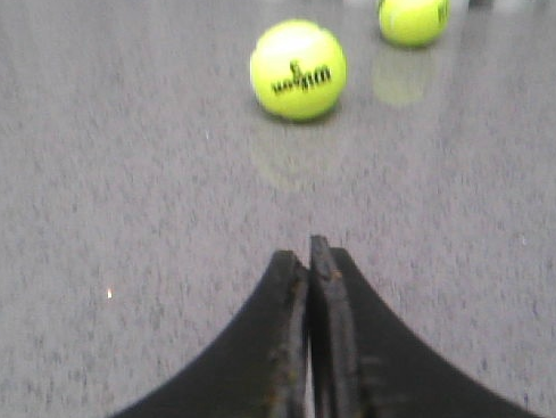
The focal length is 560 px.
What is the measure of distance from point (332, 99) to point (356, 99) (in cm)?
5.1

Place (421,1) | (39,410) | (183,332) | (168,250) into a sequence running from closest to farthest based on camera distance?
(39,410) < (183,332) < (168,250) < (421,1)

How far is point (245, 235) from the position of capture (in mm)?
298

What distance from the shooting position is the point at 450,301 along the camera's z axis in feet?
0.867

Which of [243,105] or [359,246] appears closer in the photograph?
[359,246]

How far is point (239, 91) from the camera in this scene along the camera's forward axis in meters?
0.425

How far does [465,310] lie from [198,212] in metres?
0.147

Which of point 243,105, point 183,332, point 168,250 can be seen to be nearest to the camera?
point 183,332

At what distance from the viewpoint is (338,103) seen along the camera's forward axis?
0.415 m

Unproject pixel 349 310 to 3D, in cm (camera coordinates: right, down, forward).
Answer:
(1.1, 1.6, 9.0)

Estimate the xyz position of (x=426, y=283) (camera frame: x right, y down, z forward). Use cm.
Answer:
(7.3, 3.6, 27.3)

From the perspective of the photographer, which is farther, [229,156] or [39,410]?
[229,156]

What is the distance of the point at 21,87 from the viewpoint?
0.421 metres

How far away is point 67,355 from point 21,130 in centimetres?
19.3

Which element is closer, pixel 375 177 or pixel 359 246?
pixel 359 246

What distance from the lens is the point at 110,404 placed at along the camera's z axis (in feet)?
0.733

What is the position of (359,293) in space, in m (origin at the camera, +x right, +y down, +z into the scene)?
(0.014, 0.014, 0.096)

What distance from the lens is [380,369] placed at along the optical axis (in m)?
0.072

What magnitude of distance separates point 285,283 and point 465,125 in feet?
1.073

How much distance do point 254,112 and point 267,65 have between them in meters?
0.047

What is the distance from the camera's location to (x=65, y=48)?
48.0 centimetres

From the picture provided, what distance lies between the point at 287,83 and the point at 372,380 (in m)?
0.307

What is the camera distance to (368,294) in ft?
0.314
